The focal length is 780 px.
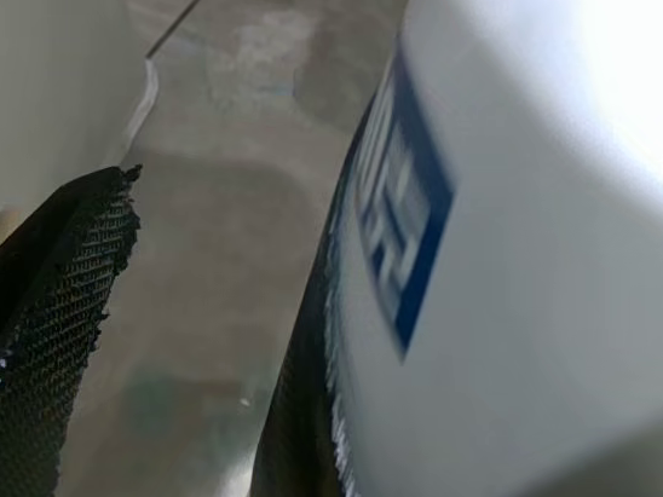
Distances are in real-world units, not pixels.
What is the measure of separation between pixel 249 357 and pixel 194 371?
22 millimetres

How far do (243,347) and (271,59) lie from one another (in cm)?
16.4

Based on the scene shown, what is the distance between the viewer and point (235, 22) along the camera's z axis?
1.339ft

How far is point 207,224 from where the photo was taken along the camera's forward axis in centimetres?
33.3

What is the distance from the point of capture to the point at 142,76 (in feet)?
1.133

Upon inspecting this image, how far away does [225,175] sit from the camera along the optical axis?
1.144 ft

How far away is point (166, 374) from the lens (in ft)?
0.959

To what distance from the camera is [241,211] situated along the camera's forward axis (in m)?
0.339

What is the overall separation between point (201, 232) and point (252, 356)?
0.199 ft

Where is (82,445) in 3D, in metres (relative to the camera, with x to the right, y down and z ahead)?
(-0.087, 0.069, 0.274)

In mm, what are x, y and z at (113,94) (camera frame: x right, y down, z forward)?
(-89, -63, 316)

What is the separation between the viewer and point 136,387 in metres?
0.287

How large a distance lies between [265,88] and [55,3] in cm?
14.5

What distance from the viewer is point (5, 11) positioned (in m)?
0.226

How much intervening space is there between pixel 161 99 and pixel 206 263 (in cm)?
9.3

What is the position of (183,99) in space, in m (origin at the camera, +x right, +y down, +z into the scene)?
(-0.071, -0.071, 0.370)

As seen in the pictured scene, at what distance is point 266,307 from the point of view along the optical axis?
0.315m

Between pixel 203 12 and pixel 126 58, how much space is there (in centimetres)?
10.0
